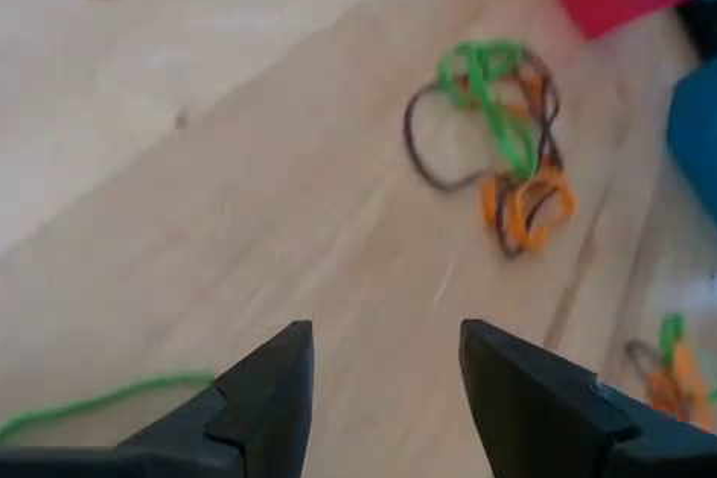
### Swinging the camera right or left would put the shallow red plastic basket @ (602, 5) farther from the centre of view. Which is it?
left

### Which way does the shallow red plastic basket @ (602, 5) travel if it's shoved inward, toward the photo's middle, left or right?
left

